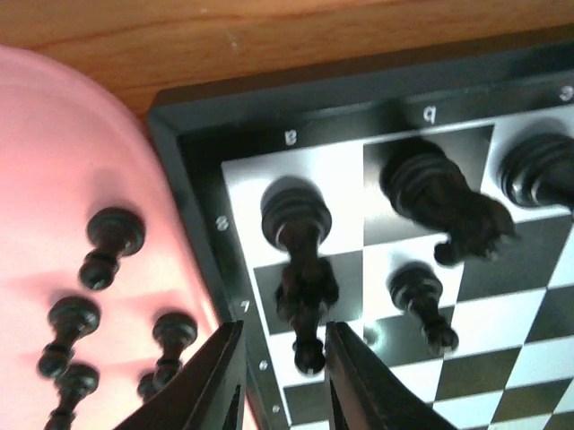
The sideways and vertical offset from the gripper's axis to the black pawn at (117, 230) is 46 millimeters left and 28 millimeters up.
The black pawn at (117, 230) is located 55 millimeters from the end effector's fingertips.
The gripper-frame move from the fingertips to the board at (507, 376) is 93 millimeters right, 51 millimeters down and 33 millimeters forward.
